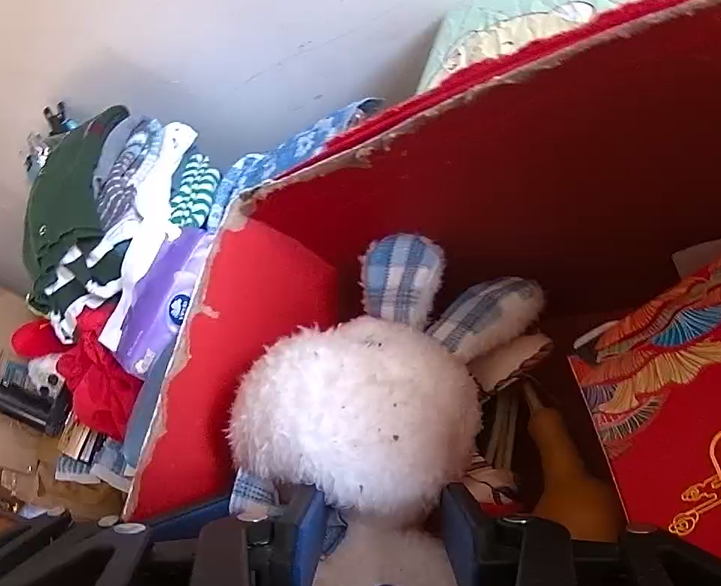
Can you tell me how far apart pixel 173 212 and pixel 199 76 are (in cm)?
19.5

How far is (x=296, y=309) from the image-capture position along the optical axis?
0.743 feet

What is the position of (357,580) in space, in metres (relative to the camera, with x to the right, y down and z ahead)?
(-0.001, 0.075, 0.134)

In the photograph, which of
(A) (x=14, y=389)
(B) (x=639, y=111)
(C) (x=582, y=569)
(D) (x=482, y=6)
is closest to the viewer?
(C) (x=582, y=569)

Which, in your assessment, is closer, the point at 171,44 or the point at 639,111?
the point at 639,111

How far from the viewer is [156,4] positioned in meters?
0.569

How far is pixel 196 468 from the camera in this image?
0.592 feet

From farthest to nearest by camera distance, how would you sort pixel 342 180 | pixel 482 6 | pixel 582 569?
pixel 482 6 > pixel 342 180 > pixel 582 569

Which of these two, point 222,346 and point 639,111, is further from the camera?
point 222,346

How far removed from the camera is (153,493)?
167mm

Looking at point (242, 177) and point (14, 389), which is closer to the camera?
point (242, 177)

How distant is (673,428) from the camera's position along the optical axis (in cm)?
13.5

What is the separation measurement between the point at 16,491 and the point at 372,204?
47.52 inches

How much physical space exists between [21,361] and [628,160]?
113.5 cm

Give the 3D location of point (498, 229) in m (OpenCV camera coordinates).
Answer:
(0.047, -0.022, 0.188)

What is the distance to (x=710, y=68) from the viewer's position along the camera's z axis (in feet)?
0.357

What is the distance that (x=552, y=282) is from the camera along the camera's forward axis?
0.201 meters

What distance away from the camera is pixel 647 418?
143 mm

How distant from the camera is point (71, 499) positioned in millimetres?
999

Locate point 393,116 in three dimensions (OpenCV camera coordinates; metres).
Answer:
(0.010, -0.054, 0.166)

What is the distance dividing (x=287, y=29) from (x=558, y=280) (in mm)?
500

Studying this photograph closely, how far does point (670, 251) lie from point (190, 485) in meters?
0.180

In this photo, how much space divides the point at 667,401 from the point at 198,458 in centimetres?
15.2
